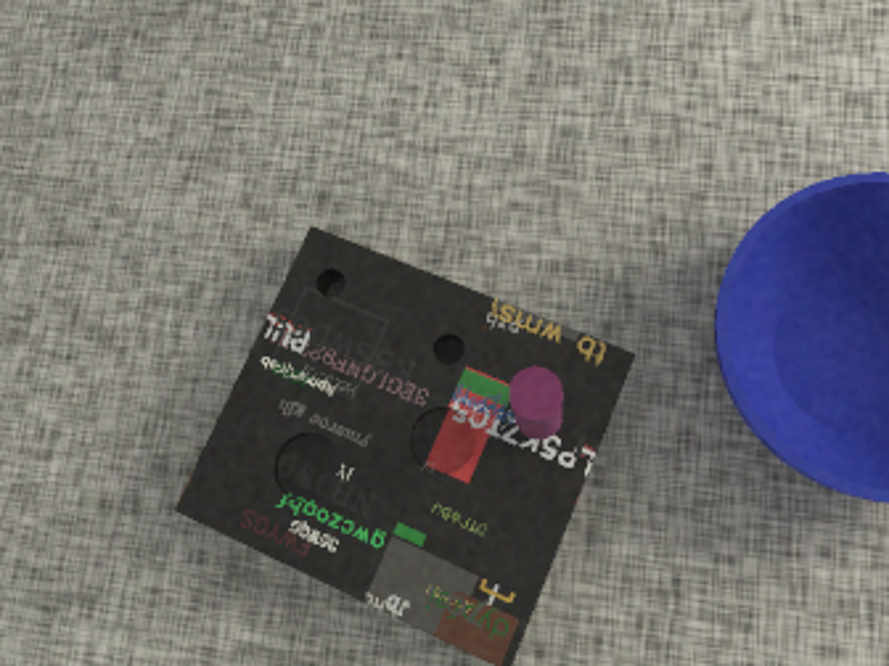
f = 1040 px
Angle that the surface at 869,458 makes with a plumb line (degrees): 47 degrees
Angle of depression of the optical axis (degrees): 76 degrees
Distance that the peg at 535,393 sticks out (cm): 5 cm
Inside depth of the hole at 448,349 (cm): 1 cm
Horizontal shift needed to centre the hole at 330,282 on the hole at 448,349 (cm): 5 cm
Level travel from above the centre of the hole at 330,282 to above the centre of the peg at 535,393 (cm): 10 cm
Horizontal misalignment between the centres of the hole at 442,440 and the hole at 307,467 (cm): 5 cm
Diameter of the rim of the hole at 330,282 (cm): 1 cm
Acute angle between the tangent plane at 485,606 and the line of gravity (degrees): 90 degrees
